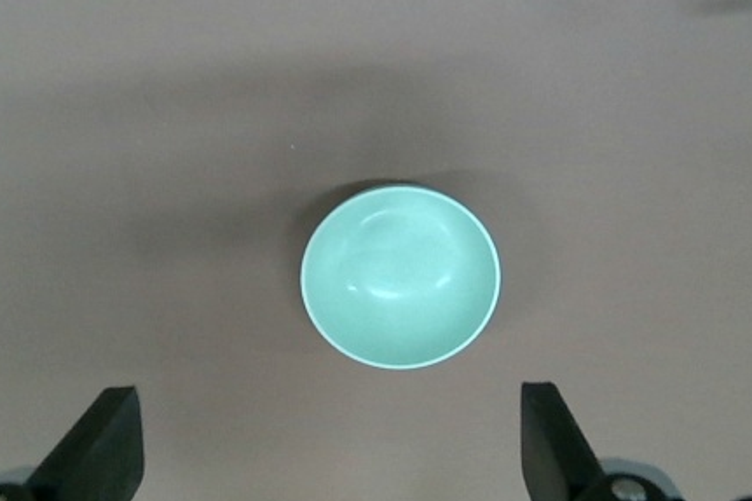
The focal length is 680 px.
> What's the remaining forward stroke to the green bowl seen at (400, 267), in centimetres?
33.2 cm
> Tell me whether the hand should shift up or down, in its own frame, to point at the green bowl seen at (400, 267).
down
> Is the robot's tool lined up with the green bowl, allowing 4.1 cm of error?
no
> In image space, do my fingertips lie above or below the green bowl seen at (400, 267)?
below
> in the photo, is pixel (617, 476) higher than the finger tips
no
